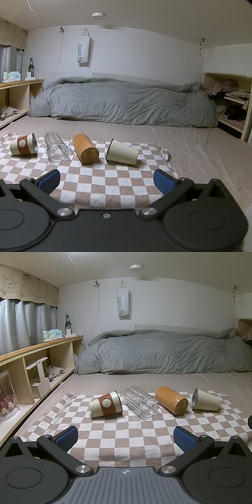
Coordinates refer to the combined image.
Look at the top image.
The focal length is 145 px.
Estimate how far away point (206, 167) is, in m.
0.61
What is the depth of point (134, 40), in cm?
132.9
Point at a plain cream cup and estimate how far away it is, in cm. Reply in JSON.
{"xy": [122, 152], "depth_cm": 48.7}
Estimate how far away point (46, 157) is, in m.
0.50
